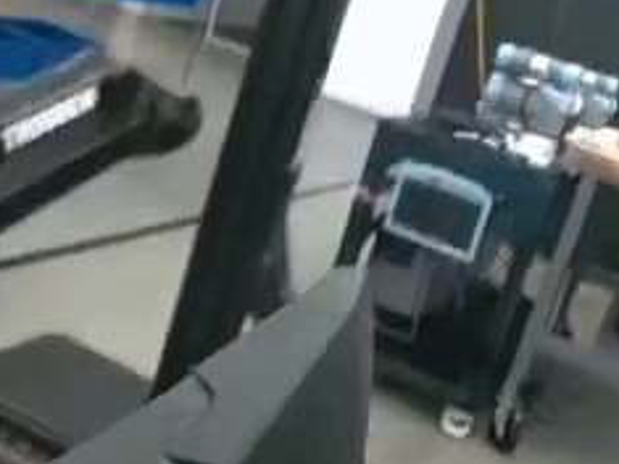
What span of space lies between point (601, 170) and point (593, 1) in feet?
5.273

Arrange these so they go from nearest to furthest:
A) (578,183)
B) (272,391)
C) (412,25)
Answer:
(272,391)
(578,183)
(412,25)

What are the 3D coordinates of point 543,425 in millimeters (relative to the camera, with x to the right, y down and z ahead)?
(788, 649, 2823)

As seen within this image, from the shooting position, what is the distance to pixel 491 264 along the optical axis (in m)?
2.536

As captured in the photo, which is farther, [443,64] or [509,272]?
[443,64]

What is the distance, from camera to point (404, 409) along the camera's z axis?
2699 mm

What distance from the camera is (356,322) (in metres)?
0.092

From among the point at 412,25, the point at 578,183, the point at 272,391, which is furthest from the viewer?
the point at 412,25

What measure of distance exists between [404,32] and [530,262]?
1.776 metres

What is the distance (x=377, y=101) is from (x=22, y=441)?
3.439 meters

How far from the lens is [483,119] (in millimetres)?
2634

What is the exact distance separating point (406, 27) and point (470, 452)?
213.0 centimetres

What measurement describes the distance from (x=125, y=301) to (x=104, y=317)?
178 millimetres

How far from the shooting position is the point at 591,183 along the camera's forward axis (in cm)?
240.0

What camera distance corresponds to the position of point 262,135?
626mm

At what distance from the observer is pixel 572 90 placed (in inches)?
98.87

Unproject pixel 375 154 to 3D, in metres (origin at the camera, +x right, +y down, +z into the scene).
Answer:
(0.209, -0.240, 2.620)

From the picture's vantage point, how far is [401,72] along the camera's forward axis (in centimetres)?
397.5

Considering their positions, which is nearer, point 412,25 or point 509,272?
point 509,272

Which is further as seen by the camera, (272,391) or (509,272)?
(509,272)

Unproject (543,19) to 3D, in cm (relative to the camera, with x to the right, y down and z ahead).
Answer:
(106.2, -96.0, 369.5)

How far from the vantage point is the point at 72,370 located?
838 millimetres

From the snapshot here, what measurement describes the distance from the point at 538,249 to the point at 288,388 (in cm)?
253.6
